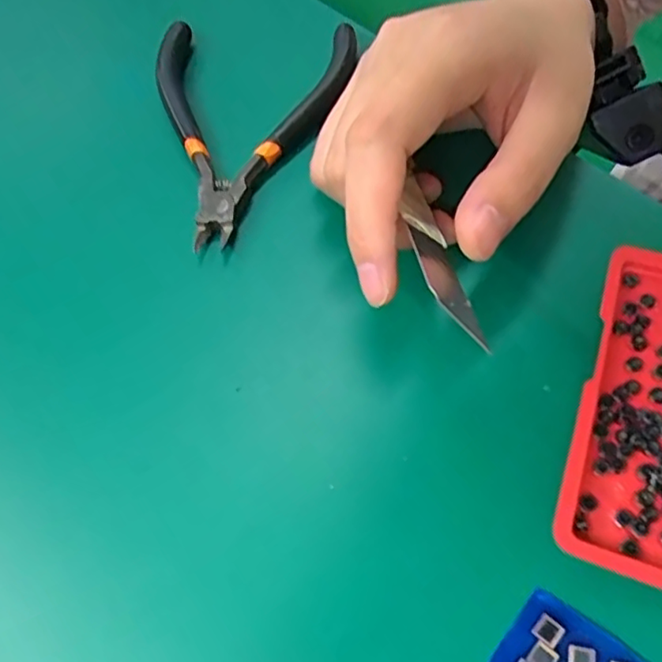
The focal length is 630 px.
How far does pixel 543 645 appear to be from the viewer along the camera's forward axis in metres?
0.155

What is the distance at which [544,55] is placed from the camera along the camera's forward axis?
18.8 cm

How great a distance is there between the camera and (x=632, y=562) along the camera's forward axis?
6.28 inches

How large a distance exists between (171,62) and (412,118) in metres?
0.134

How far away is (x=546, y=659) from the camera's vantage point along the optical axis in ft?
0.505

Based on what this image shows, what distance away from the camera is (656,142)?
276 mm

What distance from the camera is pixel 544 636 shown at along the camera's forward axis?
15.6 centimetres

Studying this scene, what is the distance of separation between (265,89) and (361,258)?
0.178 meters

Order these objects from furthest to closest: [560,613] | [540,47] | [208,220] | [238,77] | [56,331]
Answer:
[56,331], [238,77], [208,220], [540,47], [560,613]

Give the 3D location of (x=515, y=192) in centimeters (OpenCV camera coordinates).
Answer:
(5.2, -3.9, 17.8)

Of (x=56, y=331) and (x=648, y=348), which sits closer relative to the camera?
(x=648, y=348)

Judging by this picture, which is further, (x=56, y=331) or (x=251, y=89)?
(x=56, y=331)

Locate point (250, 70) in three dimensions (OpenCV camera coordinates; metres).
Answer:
(-0.039, -0.125, 0.302)

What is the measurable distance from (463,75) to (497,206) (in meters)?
0.037

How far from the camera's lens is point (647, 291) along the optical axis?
0.663ft

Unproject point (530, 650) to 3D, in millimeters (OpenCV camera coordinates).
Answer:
(49, 79, 156)

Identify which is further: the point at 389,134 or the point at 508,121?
the point at 508,121

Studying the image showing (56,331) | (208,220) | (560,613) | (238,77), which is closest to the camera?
(560,613)

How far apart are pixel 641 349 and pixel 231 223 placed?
14.0 cm

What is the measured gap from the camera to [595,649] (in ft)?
0.505

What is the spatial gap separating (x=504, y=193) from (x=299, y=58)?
196 millimetres

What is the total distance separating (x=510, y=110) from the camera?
19.5cm

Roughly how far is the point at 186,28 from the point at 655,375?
0.225 m
